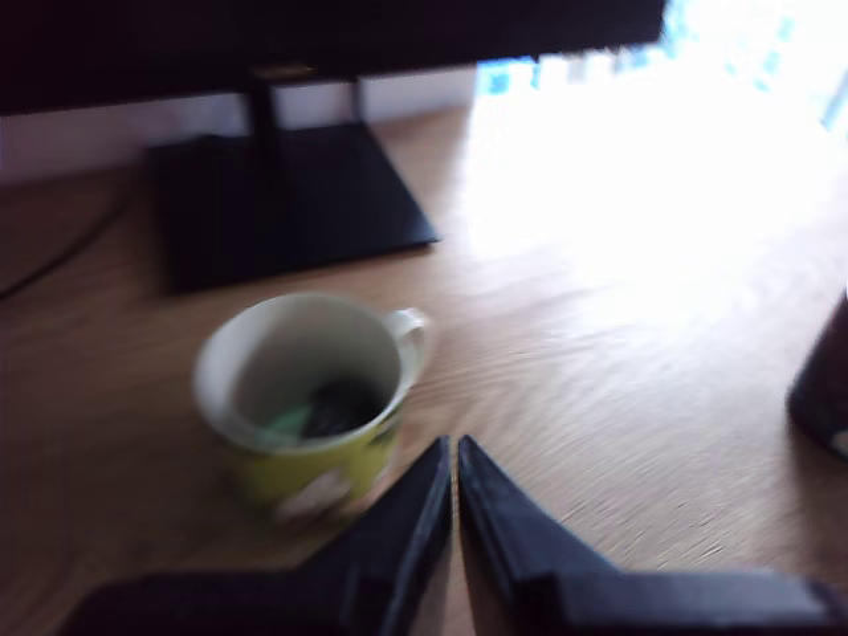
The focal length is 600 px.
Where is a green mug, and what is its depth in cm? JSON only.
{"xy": [289, 343], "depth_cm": 27.6}
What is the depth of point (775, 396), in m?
0.340
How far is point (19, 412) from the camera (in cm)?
30.4
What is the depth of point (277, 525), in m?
0.269
